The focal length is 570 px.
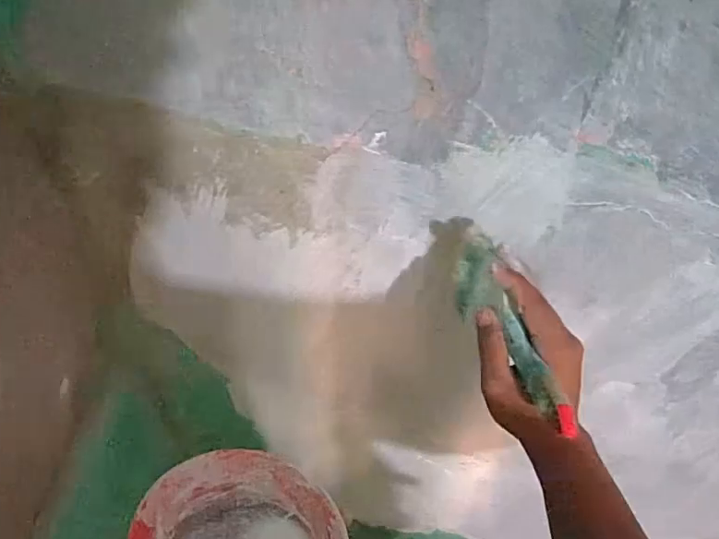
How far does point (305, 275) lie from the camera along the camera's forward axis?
1.901 ft

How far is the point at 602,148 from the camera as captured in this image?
1.285 ft

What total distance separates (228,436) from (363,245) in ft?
1.59

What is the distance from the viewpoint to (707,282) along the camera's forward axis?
1.490 feet

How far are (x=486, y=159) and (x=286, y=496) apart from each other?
0.29 m

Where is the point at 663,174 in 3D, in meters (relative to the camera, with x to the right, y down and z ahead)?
(0.235, -0.079, 0.391)

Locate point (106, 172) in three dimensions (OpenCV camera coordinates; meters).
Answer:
(-0.241, -0.100, 0.508)

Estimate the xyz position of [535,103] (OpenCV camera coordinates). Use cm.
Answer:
(12.7, -12.1, 38.5)

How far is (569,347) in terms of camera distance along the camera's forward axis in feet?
1.27

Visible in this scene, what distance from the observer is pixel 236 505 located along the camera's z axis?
373 millimetres

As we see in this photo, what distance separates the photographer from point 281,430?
86.3 centimetres

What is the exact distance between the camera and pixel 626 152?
1.269 ft

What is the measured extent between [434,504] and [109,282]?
0.70m

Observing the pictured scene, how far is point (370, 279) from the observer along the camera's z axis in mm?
560

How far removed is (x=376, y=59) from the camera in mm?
388
